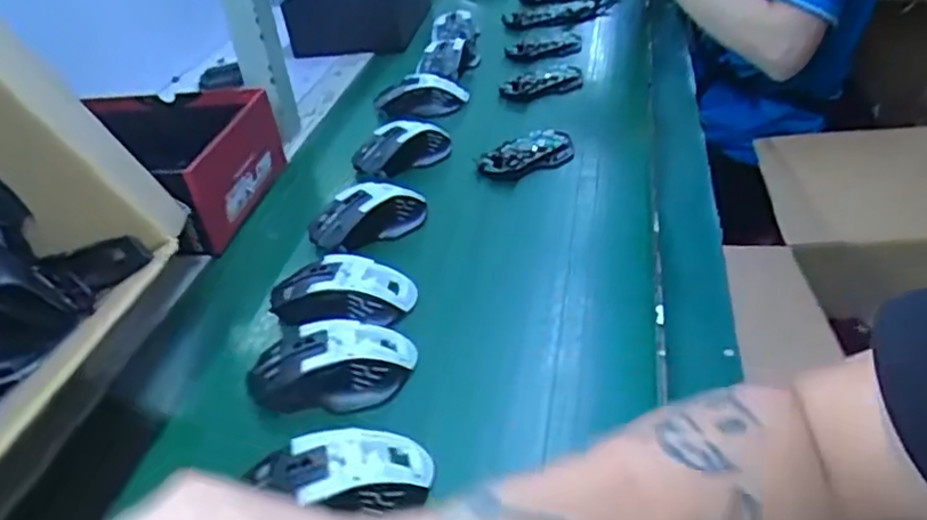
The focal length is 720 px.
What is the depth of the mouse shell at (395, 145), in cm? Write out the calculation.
Edge pixels: (351, 163), (450, 136)
Physical span ≈ 11.1 cm
Span in the image = √((450 - 351)² + (163 - 136)²) = 103 px
Distance = focal length × physical span / span in the image = 720 × 11.1 / 103 = 77.6 cm
